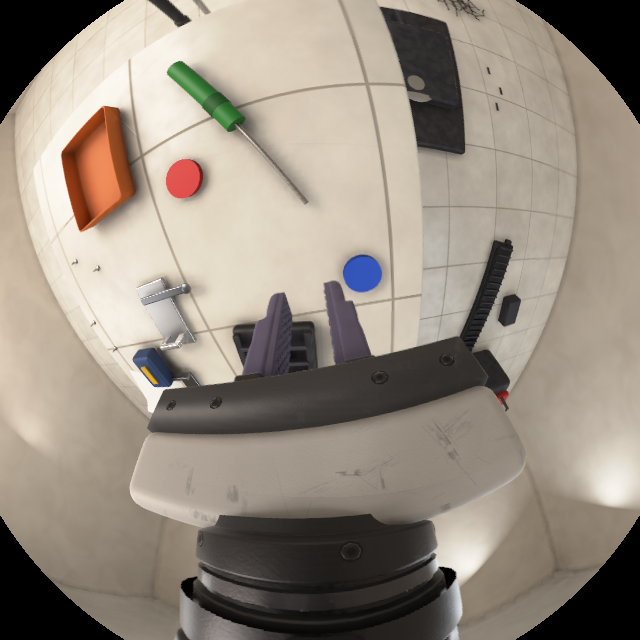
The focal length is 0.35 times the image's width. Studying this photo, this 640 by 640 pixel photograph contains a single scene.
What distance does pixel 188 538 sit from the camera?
1.445 metres

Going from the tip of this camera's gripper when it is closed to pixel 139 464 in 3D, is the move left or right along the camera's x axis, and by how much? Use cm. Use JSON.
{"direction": "left", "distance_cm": 4.7}

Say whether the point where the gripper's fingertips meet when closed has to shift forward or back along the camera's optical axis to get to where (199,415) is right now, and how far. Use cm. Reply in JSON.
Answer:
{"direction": "back", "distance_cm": 9.2}

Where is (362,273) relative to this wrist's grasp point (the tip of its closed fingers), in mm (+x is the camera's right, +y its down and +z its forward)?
(64, -47, 137)

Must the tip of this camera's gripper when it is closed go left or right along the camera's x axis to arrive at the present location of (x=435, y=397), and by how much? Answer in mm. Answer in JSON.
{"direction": "right", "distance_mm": 38}

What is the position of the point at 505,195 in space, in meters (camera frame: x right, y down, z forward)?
(1.047, -0.703, 0.830)

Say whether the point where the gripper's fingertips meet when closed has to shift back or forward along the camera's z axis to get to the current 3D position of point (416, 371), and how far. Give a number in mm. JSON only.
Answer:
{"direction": "back", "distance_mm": 94}

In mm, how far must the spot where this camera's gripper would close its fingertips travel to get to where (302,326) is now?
180

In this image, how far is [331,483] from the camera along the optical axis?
3.8 cm

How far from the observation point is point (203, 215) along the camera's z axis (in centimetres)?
24.4

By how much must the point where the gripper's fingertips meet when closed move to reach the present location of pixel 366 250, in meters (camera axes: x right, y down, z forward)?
(0.069, -0.077, 0.129)

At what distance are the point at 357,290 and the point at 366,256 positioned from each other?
0.049 meters

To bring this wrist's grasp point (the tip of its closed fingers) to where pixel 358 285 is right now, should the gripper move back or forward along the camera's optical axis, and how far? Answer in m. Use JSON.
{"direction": "forward", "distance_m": 0.148}

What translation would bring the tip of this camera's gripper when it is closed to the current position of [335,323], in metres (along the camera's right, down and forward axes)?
(0.016, 0.015, -0.046)

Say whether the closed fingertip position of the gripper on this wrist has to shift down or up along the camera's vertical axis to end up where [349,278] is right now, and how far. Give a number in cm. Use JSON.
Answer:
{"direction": "up", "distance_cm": 4.1}

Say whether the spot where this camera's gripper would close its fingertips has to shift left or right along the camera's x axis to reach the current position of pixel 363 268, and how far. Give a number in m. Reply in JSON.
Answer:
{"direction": "right", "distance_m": 0.065}

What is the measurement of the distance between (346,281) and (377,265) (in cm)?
4.6

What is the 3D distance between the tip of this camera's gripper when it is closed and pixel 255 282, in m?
0.177

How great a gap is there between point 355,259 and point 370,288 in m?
0.048

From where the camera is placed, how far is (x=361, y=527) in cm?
2.8
